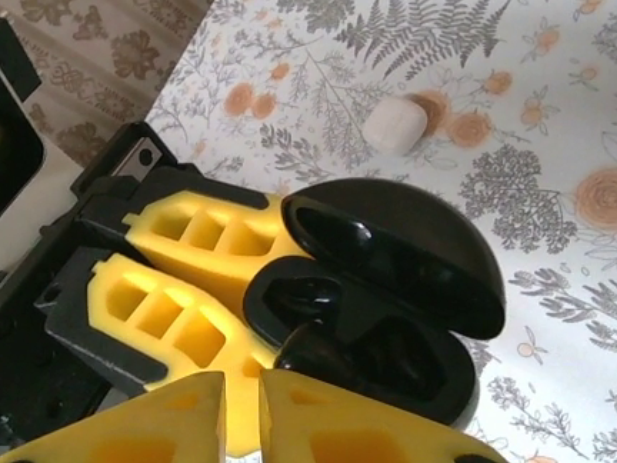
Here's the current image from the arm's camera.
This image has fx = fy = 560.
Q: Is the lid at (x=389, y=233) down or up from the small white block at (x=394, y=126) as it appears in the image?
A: down
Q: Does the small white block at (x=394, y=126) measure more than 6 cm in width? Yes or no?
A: no
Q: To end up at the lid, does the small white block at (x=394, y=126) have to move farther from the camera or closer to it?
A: closer
